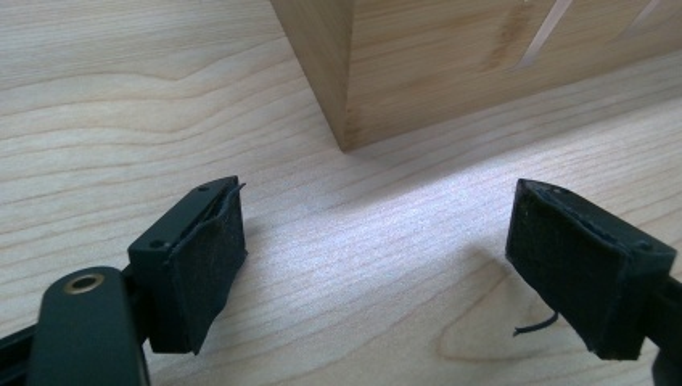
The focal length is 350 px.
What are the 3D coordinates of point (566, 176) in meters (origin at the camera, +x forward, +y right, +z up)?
(0.118, 0.077, 0.006)

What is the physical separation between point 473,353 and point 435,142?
0.221 ft

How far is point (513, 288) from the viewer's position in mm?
100

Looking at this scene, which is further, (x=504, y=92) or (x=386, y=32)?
(x=504, y=92)

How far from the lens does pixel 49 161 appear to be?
112 mm

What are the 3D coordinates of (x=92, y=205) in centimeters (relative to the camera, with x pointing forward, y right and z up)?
(10.6, -7.6, -0.4)

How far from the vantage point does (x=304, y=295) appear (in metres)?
0.097

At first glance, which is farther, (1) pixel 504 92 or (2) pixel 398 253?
(1) pixel 504 92

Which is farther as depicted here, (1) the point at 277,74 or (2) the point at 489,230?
(1) the point at 277,74

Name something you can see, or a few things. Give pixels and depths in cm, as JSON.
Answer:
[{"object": "tea box", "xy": [346, 121], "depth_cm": 10.4}]

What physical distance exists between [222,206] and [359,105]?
0.048m

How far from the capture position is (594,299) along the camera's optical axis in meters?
0.064

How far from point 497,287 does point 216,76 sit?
0.396 ft

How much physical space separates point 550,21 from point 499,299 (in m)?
0.081

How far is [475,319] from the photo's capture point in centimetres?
9.6

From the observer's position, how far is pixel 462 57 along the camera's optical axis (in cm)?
9.8

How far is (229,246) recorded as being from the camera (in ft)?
0.260

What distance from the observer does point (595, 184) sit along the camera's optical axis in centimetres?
11.7
